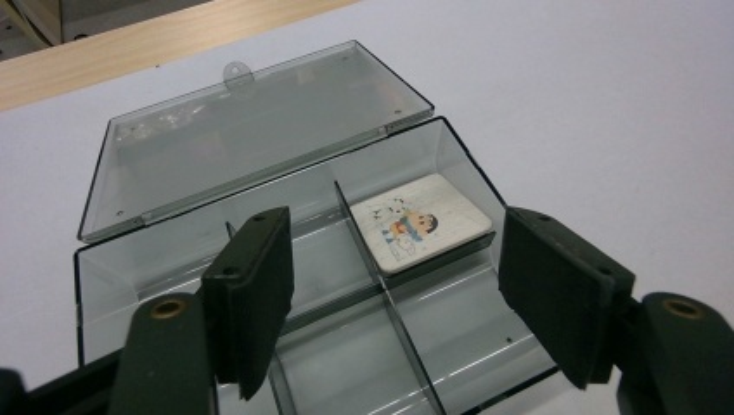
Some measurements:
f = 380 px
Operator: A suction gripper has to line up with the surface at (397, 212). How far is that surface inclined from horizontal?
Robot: 25 degrees
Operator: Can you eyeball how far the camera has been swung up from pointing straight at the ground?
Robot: 29 degrees
